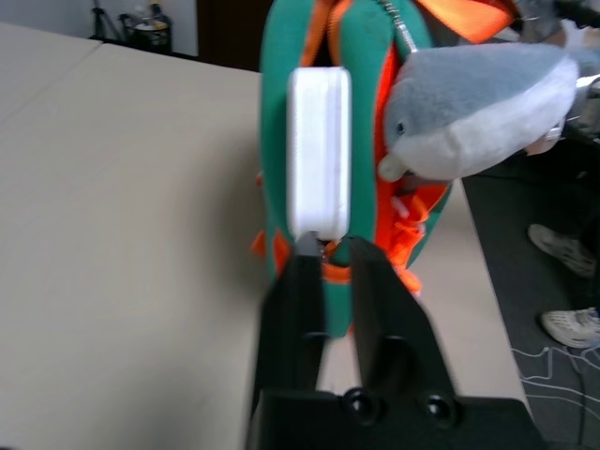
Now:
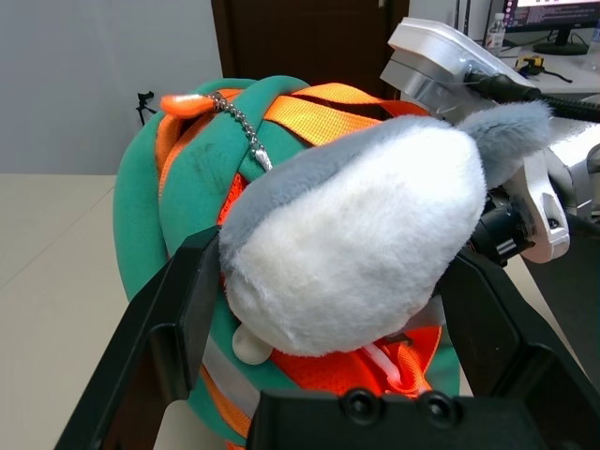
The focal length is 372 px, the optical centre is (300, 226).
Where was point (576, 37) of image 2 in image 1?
out of view
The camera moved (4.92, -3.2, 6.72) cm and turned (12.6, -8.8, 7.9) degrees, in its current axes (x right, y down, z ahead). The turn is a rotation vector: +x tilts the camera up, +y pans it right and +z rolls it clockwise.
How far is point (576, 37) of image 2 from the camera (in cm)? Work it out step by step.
Match in image 1: out of view, so can't triangulate
Estimated depth ~ 156.1 cm
